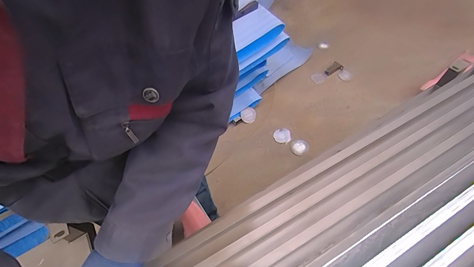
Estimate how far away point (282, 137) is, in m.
1.600
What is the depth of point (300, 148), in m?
1.534
